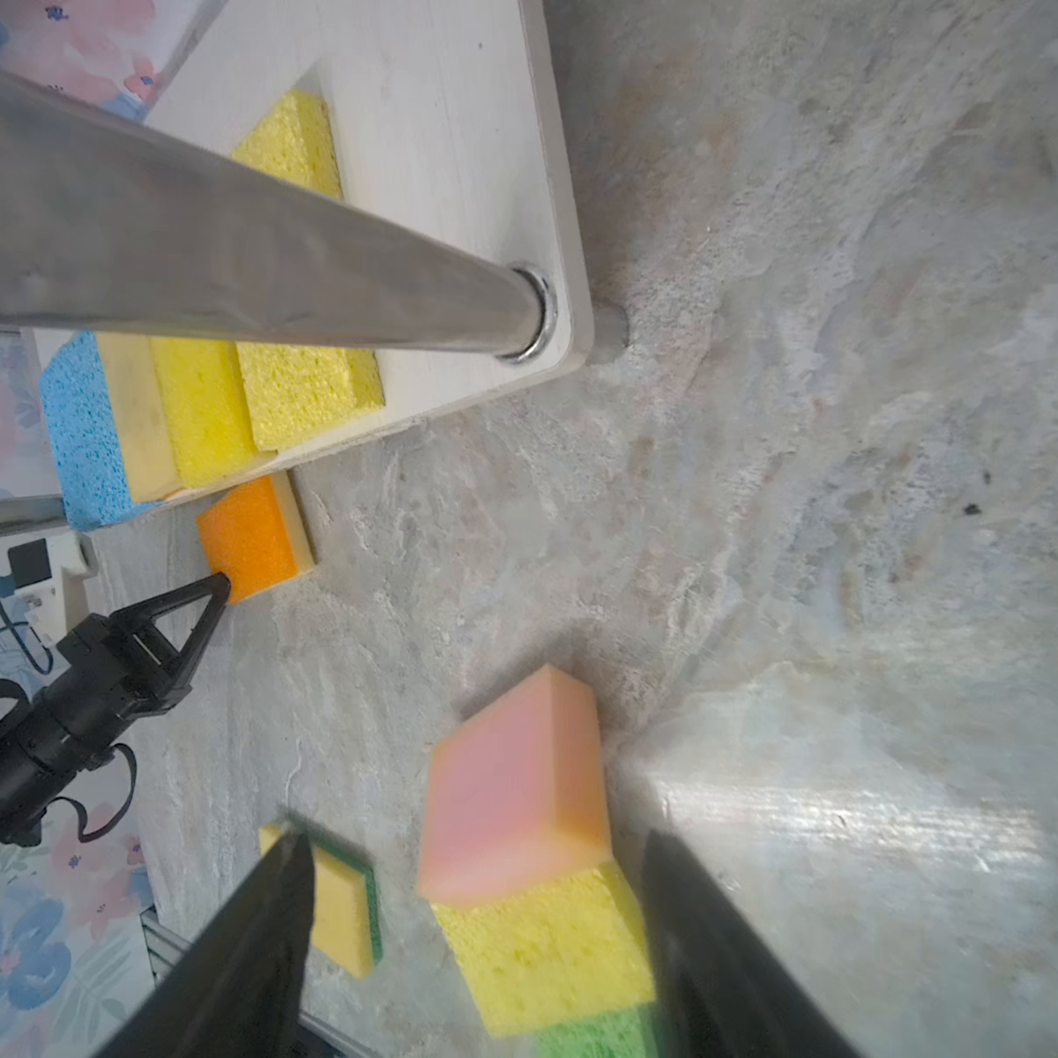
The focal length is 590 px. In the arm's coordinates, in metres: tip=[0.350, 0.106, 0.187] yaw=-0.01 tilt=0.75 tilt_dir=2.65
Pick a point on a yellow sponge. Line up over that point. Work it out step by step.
Yellow sponge: at (553, 960)
Spot straight below the gripper: (757, 611)
Gap right in the picture: about -0.071 m
Gap up in the picture: about -0.163 m
Picture right, in the arm's axes = (cos(yaw), sin(yaw)) = (cos(-0.01), sin(-0.01)) = (1.000, -0.010)
Picture up, in the arm's axes = (-sin(yaw), cos(yaw)) = (0.010, 1.000)
Move = gap right * picture right + gap up * picture up = -0.071 * (1.000, -0.010) + (-0.163) * (0.010, 1.000) = (-0.073, -0.162) m
Goal = tip + move = (0.350, 0.106) + (-0.073, -0.162) = (0.277, -0.056) m
Length of the move = sqrt((-0.073)^2 + (-0.162)^2) = 0.178 m
Lined up already (within 0.02 m)? 0.178 >= 0.02, so no
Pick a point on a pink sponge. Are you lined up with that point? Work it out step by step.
Pink sponge: at (517, 813)
Spot straight below the gripper: (757, 611)
Gap right in the picture: about -0.072 m
Gap up in the picture: about -0.080 m
Picture right, in the arm's axes = (cos(yaw), sin(yaw)) = (cos(-0.01), sin(-0.01)) = (1.000, -0.010)
Picture up, in the arm's axes = (-sin(yaw), cos(yaw)) = (0.010, 1.000)
Move = gap right * picture right + gap up * picture up = -0.072 * (1.000, -0.010) + (-0.080) * (0.010, 1.000) = (-0.073, -0.079) m
Goal = tip + move = (0.350, 0.106) + (-0.073, -0.079) = (0.277, 0.027) m
Length of the move = sqrt((-0.073)^2 + (-0.079)^2) = 0.108 m
Lined up (within 0.02 m)? 0.108 >= 0.02, so no
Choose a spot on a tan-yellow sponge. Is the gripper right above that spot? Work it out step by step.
Tan-yellow sponge: at (312, 387)
Spot straight below the gripper: (757, 611)
Gap right in the picture: about -0.160 m
Gap up in the picture: about 0.082 m
Picture right, in the arm's axes = (cos(yaw), sin(yaw)) = (cos(-0.01), sin(-0.01)) = (1.000, -0.010)
Picture up, in the arm's axes = (-sin(yaw), cos(yaw)) = (0.010, 1.000)
Move = gap right * picture right + gap up * picture up = -0.160 * (1.000, -0.010) + 0.082 * (0.010, 1.000) = (-0.159, 0.084) m
Goal = tip + move = (0.350, 0.106) + (-0.159, 0.084) = (0.191, 0.190) m
Length of the move = sqrt((-0.159)^2 + 0.084^2) = 0.180 m
Lined up (within 0.02 m)? 0.180 >= 0.02, so no
